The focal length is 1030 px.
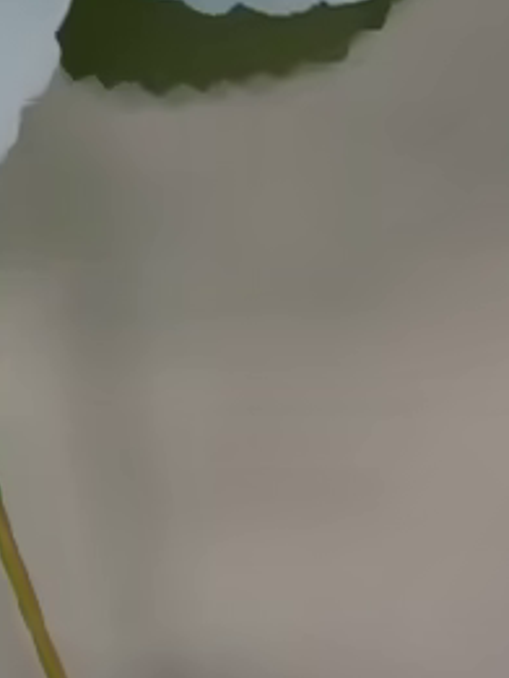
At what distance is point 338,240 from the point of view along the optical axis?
15.3 centimetres

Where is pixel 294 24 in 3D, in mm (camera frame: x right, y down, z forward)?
(6, -45, 145)

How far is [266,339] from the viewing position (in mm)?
157

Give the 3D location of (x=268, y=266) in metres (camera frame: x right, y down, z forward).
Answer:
(0.002, -0.011, 0.154)

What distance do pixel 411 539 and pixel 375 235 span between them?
0.156ft

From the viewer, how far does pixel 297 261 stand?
15.4 centimetres

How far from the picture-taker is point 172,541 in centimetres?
16.6

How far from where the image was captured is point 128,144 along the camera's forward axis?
15.2cm

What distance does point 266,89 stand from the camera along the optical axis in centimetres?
14.8

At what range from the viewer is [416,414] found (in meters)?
0.16

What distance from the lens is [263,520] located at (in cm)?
16.4

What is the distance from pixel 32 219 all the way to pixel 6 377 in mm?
26

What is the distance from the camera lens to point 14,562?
6.54 inches

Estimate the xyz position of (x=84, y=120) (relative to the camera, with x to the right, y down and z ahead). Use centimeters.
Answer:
(-2.6, -3.3, 15.2)

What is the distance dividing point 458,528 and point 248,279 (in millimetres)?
50

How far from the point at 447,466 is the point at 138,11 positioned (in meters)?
0.08

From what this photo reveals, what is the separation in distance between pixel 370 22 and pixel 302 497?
2.85 inches

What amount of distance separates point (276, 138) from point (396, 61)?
0.02 m
